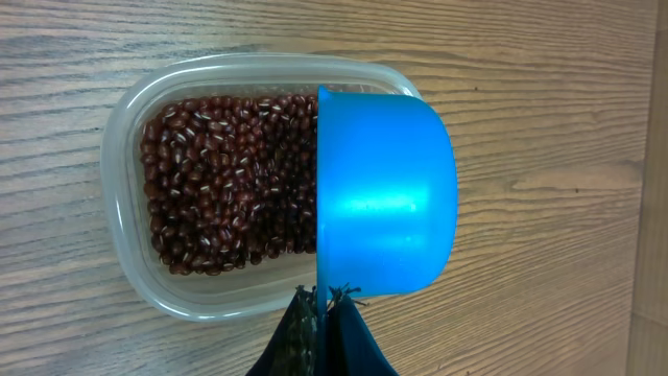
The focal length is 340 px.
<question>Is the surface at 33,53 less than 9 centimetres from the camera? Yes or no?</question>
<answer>No.</answer>
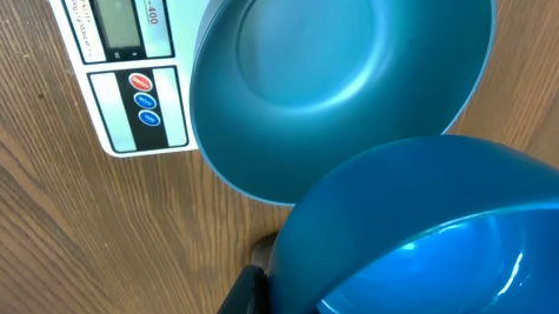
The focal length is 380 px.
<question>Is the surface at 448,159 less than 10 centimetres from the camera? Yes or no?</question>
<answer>Yes.</answer>
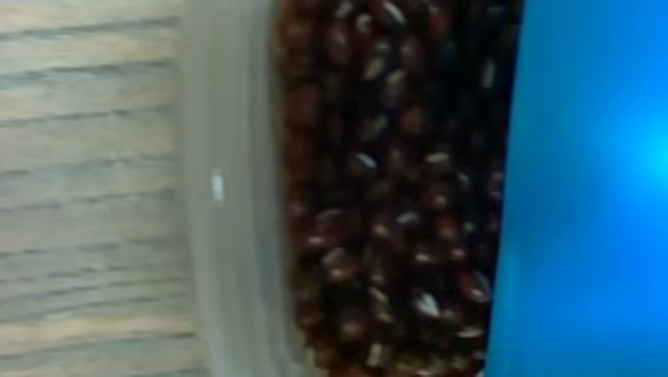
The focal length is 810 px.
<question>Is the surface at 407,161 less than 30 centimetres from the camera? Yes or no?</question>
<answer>Yes.</answer>
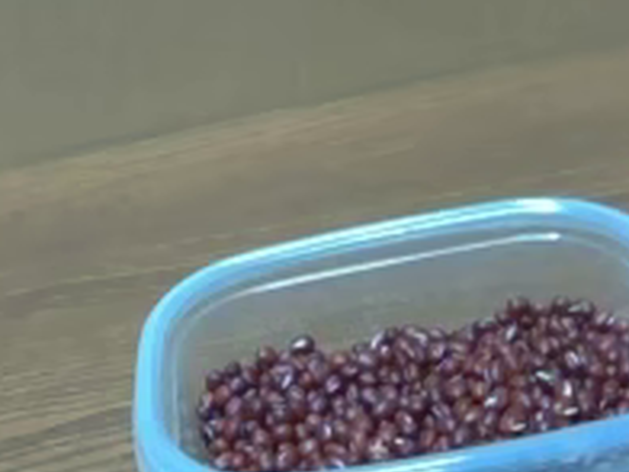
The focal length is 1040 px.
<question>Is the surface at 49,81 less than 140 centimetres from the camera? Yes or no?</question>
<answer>Yes.</answer>
